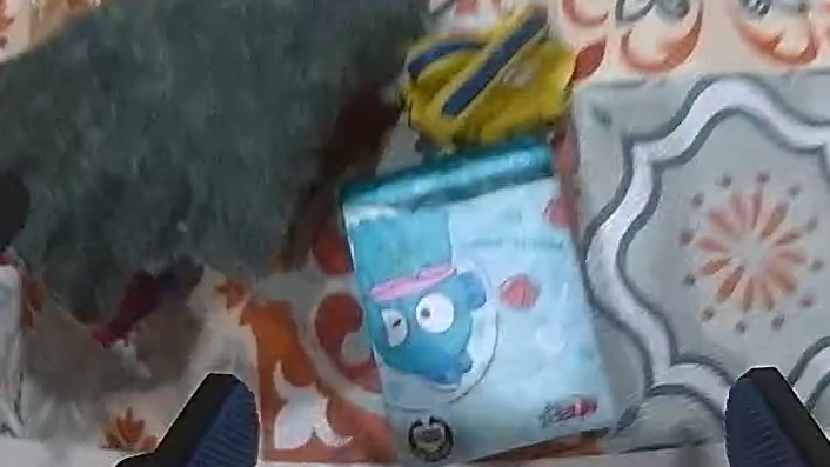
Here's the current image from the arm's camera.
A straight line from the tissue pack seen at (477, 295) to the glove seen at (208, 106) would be seven centimetres long.
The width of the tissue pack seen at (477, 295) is five centimetres.
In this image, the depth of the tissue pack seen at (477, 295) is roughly sixteen centimetres.
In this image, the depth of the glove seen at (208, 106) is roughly sixteen centimetres.
